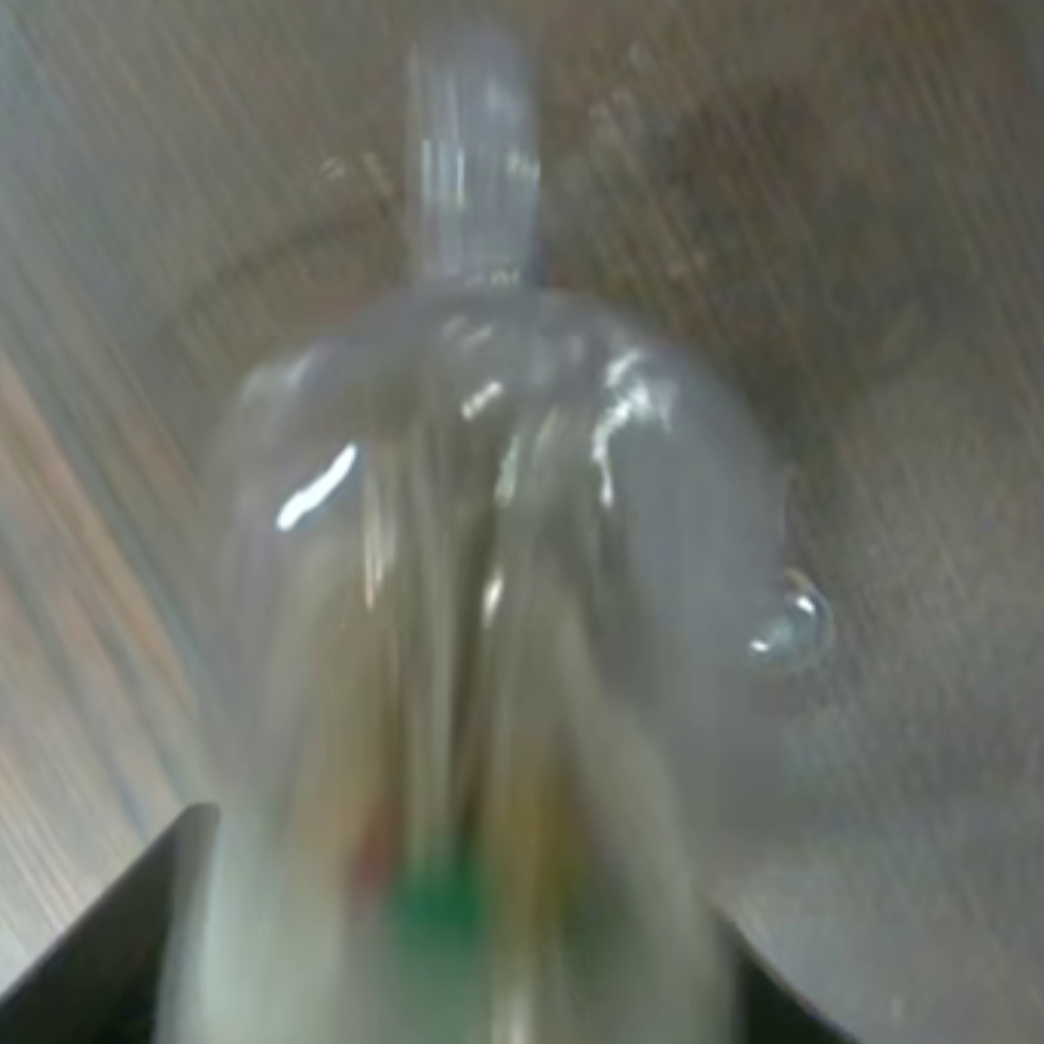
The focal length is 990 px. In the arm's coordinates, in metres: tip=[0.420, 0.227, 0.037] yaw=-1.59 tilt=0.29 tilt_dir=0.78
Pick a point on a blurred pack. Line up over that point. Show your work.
Blurred pack: pixel (471, 618)
Where the gripper would land: (448, 682)
Gap right in the picture ≈ 0.003 m
Gap up in the picture ≈ 0.010 m
Picture right, in the arm's axes = (cos(yaw), sin(yaw)) = (cos(-1.59), sin(-1.59)) = (-0.019, -1.000)
Picture up, in the arm's axes = (-sin(yaw), cos(yaw)) = (1.000, -0.019)
Move = gap right × picture right + gap up × picture up = 0.003 × (-0.019, -1.000) + 0.010 × (1.000, -0.019) = (0.010, -0.003) m
Target = tip + move = (0.420, 0.227) + (0.010, -0.003) = (0.430, 0.224) m
Distance to move = √(0.010² + (-0.003)²) = 0.010 m
Lined up already (within 0.02 m)? 0.010 < 0.02, so yes
